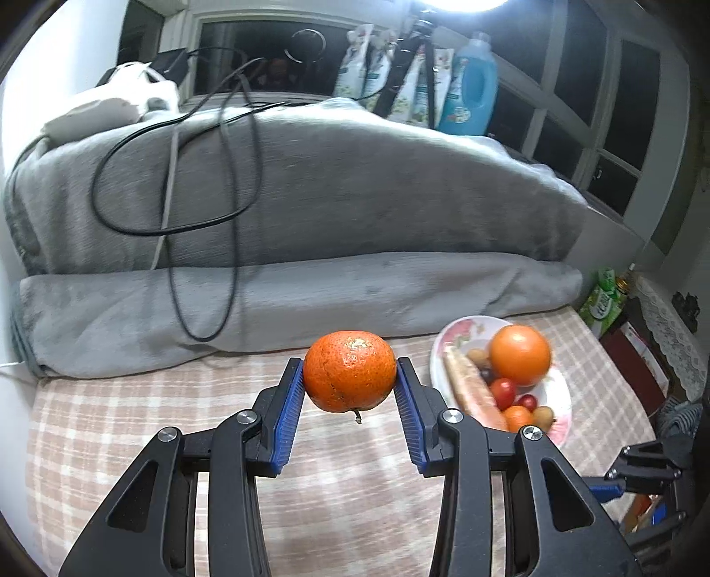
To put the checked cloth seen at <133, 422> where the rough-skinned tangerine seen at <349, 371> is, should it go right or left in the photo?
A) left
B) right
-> B
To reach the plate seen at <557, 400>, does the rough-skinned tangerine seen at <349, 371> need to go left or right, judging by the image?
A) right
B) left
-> A
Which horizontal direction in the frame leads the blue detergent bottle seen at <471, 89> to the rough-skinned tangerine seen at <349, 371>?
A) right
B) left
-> B
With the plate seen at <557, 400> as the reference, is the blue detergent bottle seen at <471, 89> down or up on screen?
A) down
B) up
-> B
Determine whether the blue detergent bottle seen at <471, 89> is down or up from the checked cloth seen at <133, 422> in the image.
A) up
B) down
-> A
